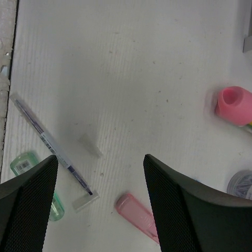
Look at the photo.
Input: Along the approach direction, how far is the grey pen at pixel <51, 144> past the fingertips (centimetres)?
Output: About 5.2 centimetres.
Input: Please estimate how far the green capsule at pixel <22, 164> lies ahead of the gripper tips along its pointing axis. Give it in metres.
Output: About 0.030 metres.
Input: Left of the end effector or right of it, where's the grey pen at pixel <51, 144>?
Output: Left.
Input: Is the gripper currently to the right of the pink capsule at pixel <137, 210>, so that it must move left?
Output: No.
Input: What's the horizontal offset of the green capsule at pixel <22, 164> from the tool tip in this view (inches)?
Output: Left 3.3 inches.
